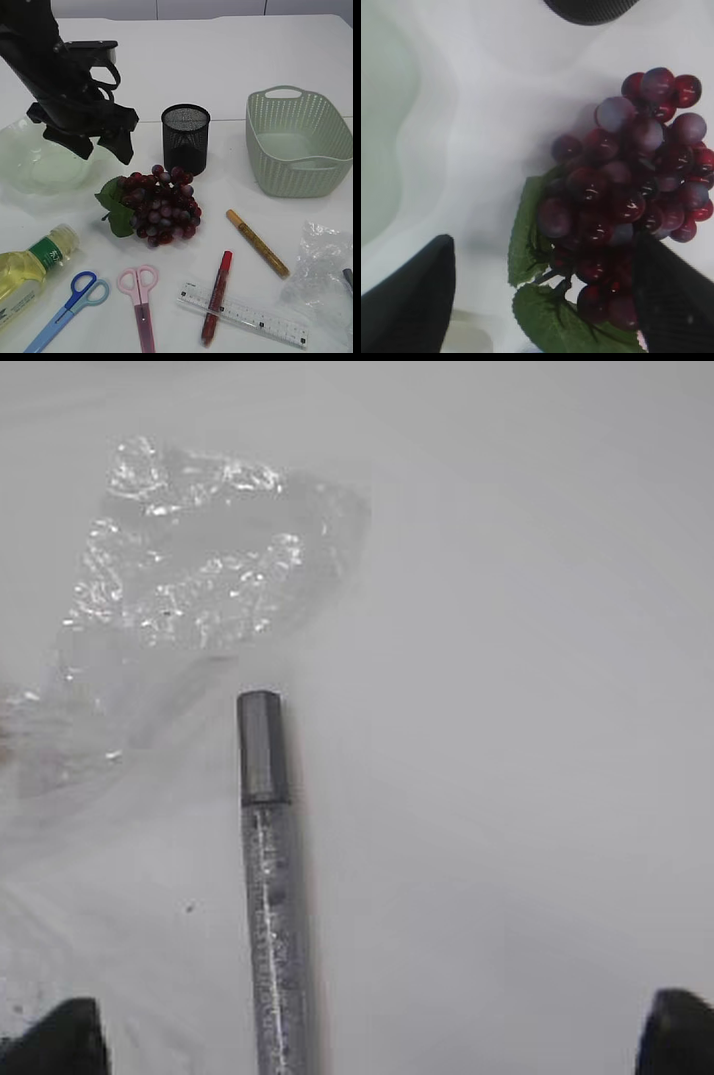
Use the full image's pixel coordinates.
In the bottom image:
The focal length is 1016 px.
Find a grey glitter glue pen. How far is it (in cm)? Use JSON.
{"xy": [270, 912], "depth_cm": 27.0}
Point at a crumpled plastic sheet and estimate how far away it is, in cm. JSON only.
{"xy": [154, 600], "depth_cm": 30.4}
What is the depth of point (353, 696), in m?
0.289
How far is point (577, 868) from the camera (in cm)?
27.2
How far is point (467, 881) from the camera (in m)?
0.275
